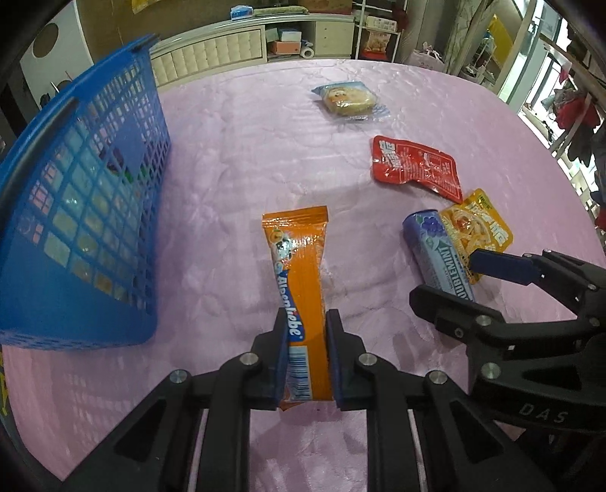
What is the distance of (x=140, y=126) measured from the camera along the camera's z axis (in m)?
0.116

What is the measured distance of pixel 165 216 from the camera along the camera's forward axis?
163 millimetres

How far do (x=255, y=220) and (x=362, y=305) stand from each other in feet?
0.305

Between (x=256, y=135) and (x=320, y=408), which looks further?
(x=256, y=135)

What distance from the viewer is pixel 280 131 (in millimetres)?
207

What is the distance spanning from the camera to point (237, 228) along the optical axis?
6.27 inches

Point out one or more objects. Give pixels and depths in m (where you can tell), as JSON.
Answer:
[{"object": "long orange candy bar", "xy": [299, 265], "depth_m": 0.112}, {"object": "blue plastic basket", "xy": [76, 211]}, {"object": "pink quilted counter", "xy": [246, 159], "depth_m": 0.189}]

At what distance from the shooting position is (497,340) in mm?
59

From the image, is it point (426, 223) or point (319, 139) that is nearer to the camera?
point (426, 223)

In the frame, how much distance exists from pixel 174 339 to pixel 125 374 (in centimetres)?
5.3

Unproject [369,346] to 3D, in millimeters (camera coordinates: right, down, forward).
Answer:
(37, 55, 127)

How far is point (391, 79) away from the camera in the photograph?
0.283 metres

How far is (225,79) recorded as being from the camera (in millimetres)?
270

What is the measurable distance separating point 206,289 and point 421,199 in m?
0.179

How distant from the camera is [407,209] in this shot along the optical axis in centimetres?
16.9

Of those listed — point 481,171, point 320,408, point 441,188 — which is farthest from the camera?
point 481,171

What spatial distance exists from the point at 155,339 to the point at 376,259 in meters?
0.158

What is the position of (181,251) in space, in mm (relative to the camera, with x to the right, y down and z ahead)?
(-90, -2, 150)
